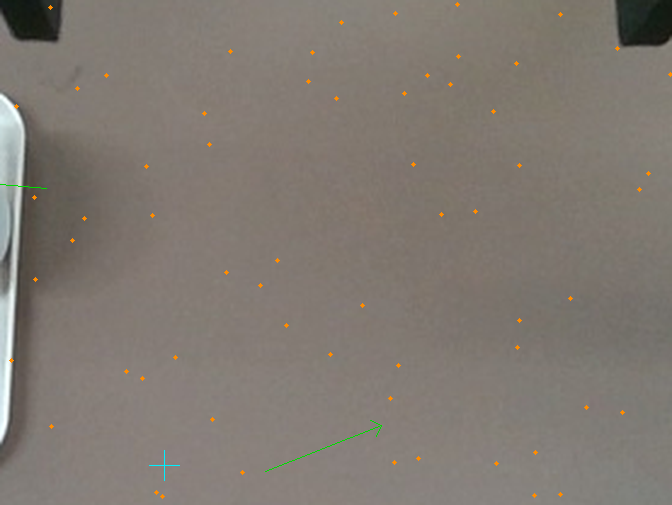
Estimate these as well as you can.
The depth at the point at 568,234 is 21.5 inches.
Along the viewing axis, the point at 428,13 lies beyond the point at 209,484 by 4.7 inches.
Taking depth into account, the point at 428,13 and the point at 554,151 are 4.5 inches apart.
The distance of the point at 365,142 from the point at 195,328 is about 5.8 inches.
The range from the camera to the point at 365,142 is 21.6 inches.
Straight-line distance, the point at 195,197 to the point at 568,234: 8.3 inches.
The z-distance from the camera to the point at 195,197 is 20.5 inches.
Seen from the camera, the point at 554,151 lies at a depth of 22.2 inches.
